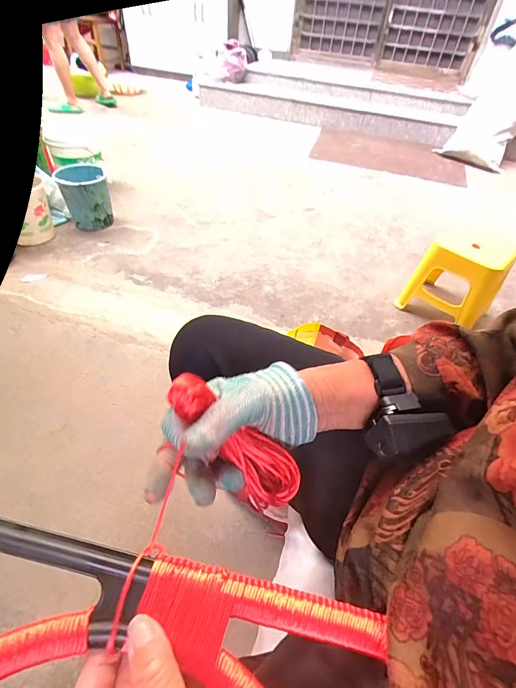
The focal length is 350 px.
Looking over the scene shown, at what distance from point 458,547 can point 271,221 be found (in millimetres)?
1736

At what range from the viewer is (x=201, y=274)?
55.29 inches

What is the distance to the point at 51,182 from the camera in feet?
4.903

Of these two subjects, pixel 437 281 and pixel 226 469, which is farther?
pixel 437 281

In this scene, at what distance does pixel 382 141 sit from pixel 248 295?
183.1cm

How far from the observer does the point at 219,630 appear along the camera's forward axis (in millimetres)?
210

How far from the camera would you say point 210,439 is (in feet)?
0.749

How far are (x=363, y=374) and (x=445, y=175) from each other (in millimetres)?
2428

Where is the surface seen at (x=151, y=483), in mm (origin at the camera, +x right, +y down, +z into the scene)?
(-73, 96, 239)

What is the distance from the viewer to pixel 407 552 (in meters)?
0.220

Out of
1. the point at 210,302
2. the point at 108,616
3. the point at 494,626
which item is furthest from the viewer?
the point at 210,302

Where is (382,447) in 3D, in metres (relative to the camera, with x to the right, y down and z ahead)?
(0.098, 0.082, 0.274)

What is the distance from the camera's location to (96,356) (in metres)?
1.032

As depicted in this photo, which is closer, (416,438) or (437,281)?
(416,438)

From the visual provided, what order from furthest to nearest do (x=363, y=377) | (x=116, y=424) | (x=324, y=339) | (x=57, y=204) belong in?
(x=57, y=204), (x=116, y=424), (x=324, y=339), (x=363, y=377)

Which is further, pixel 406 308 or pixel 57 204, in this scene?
pixel 57 204

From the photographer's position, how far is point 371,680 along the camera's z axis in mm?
222

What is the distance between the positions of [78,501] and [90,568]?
2.101ft

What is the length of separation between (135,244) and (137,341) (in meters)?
0.640

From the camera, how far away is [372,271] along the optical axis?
4.898 feet

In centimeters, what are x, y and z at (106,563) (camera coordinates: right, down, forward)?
(-9.5, 13.7, 21.6)

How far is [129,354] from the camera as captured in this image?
1.051 meters

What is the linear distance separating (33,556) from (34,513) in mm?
644
